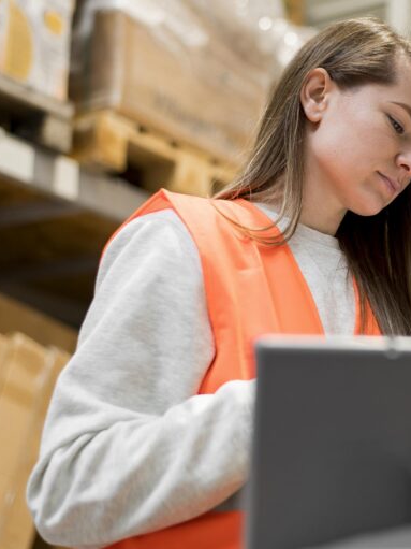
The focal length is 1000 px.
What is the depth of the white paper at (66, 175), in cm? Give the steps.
Opposite edges: (67, 157), (65, 198)
Physical span ≈ 14.3 cm
Span in pixels = √((67 - 65)² + (198 - 157)²) = 41 px
Distance = focal length · physical span / span in pixels = 1000 · 14.3 / 41 = 348.8 cm
